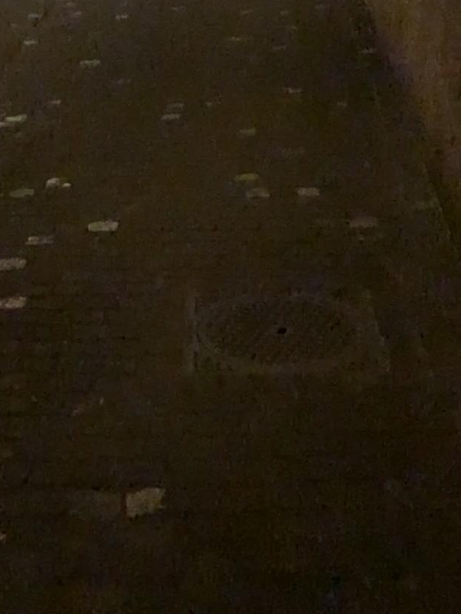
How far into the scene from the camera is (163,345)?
10.5 feet

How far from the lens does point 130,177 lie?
4.47m

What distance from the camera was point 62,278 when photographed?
143 inches

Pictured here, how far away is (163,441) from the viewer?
2.75 m

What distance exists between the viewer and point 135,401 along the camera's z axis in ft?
9.59

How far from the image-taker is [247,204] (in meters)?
4.17

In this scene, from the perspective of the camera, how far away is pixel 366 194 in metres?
4.22
